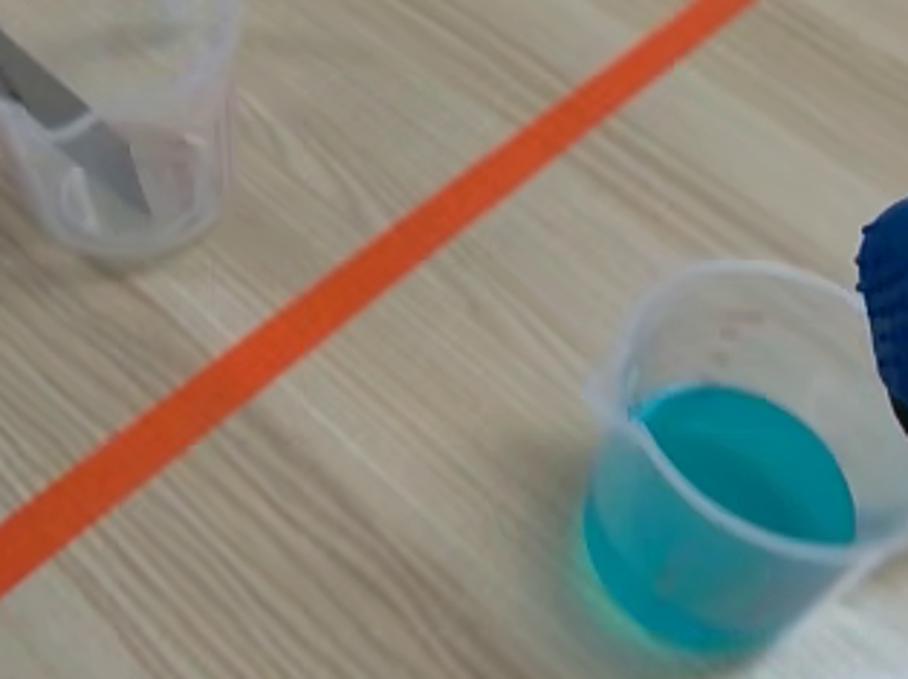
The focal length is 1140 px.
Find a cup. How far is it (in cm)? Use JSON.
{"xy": [756, 472], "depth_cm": 34.4}
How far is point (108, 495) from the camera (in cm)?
35.1
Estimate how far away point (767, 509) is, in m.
0.338
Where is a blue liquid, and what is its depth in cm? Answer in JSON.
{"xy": [683, 576], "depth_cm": 30.4}
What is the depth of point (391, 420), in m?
0.378
